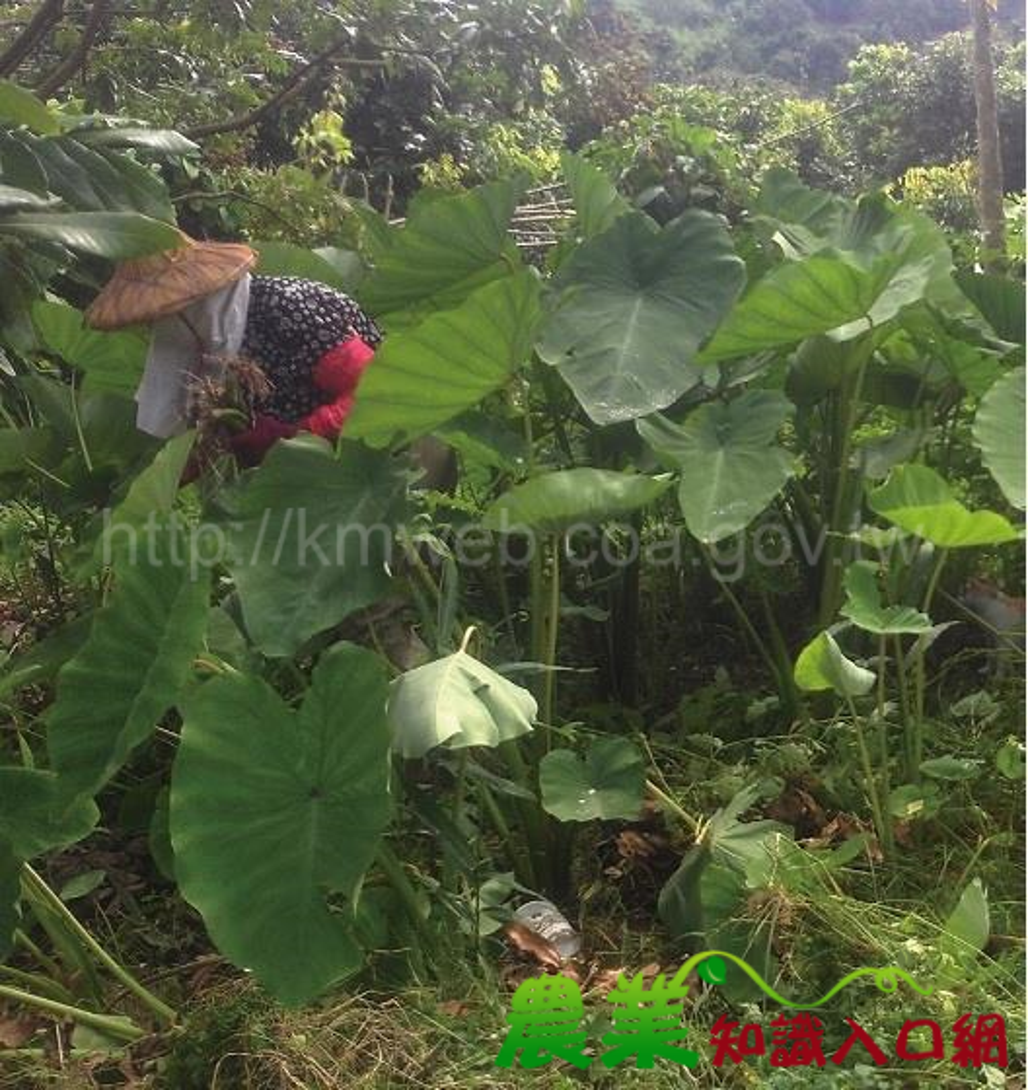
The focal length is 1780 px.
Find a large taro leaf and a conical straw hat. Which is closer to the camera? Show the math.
Large taro leaf: at (281, 816), depth ≈ 293.3 cm
Conical straw hat: at (168, 281), depth ≈ 354.3 cm
Comparison: 293.3 < 354.3
Answer: large taro leaf
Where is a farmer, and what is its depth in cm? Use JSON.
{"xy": [238, 343], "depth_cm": 369.4}
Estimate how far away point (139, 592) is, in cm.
305.2
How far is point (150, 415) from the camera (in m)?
3.690
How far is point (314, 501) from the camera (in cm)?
331.9
